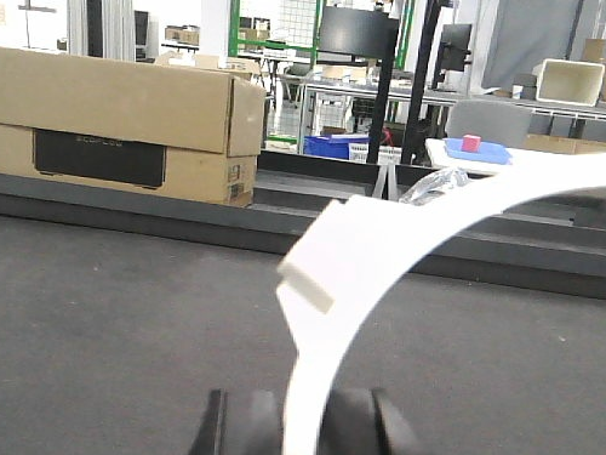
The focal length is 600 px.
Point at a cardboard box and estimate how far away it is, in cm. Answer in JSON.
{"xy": [109, 121], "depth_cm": 102.2}
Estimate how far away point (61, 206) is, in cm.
105.6
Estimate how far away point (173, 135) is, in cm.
101.9
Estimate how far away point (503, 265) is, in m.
1.00
